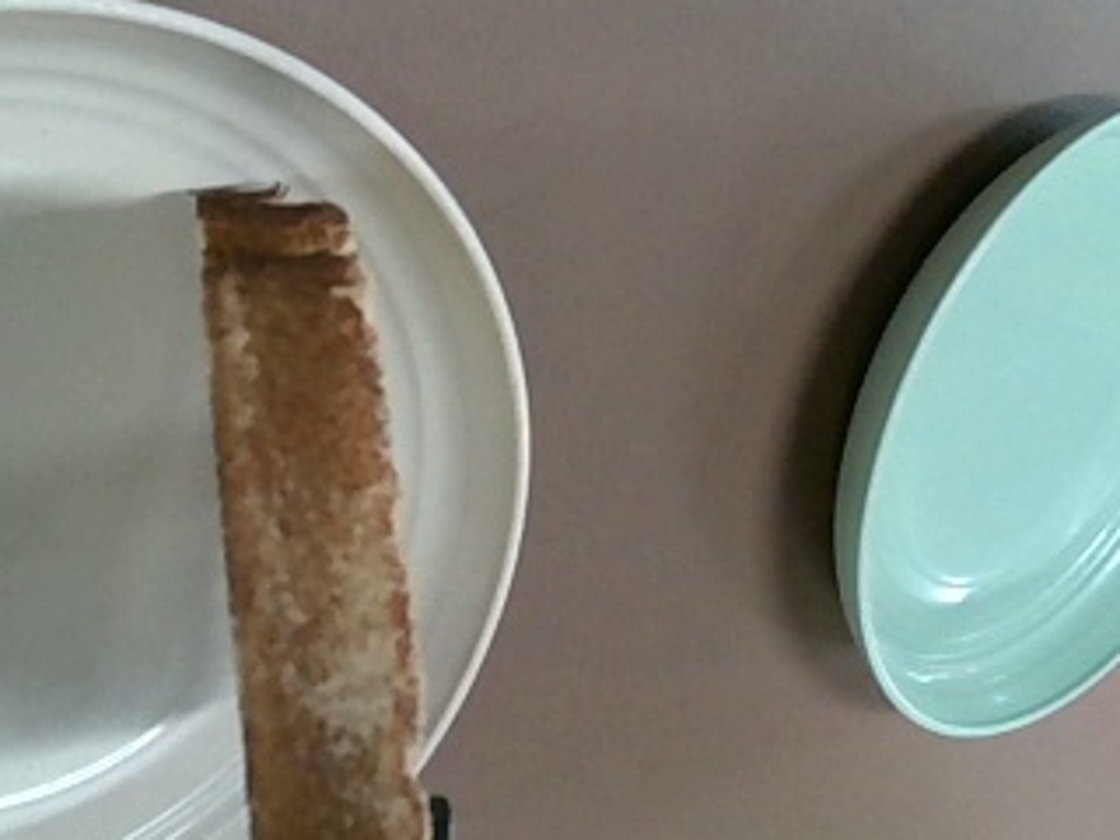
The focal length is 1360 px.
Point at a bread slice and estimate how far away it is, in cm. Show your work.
Pixel: (306, 463)
Edge pixels: (230, 570), (400, 554)
Size in pixels = sqrt((400 - 230)^2 + (570 - 554)^2) = 171 px
Physical size: about 1.5 cm
Distance = focal length * physical size / size in pixels = 1360 * 1.5 / 171 = 11.9 cm
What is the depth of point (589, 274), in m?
0.307
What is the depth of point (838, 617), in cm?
40.3
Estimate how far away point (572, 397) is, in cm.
31.7
